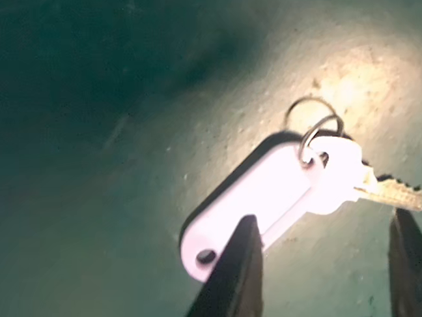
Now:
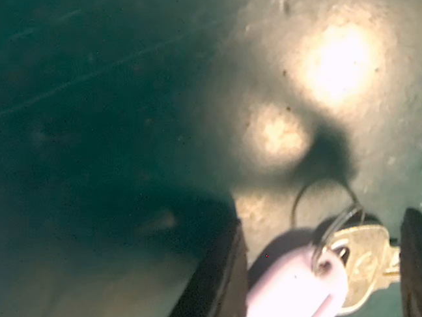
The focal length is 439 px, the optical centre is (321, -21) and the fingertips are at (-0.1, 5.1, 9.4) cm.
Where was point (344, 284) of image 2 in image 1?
[322, 180]
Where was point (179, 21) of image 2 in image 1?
out of view
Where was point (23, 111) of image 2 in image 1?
out of view
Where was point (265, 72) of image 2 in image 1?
out of view
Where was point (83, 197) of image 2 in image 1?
[148, 58]
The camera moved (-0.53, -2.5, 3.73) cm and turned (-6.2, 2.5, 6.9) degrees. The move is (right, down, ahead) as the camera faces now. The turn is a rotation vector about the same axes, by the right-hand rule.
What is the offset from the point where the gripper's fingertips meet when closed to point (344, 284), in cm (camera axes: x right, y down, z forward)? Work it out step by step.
In image 1: (322, 180)
Lens distortion: small
Without the rotation = (322, 180) rotated by (6.2, -2.5, -6.9) degrees = (324, 125)
Shift in y = 125 - 284 = -159 px
Pixels from centre = 125 - (-21) = 146 px
Depth = (focal length × move down - pixels from centre × move ahead) / shift = (439 × (-2.5) - 146 × 3.73) / (-159) = (-1097.5 - 544.58) / (-159) = -1642.08 / (-159) = 10.3 cm
Right of the camera ≈ 0.6 cm
Down from the camera ≈ 6.6 cm
From the fingertips = (right, down, depth) - fingertips = (0.6, 6.6, 10.3) - (-0.1, 5.1, 9.4) = (0.7, 1.5, 0.9) cm
Is that point where the fingertips would close? maybe
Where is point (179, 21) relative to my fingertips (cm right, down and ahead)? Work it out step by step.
In image 1: out of view, so can't triangulate
Depth by eye ≈ 8.3 cm
Right of the camera = (x - centre x) × depth / focal length = (179 - 321) × 8.3 / 439 = -2.7 cm
Down from the camera = (y - centre y) × depth / focal length = (21 - (-21)) × 8.3 / 439 = 0.8 cm
From the fingertips = (right, down, depth) - fingertips = (-2.7, 0.8, 8.3) - (-0.1, 5.1, 9.4) = (-2.6, -4.3, -1.1) cm
Is that point where the fingertips would close? no
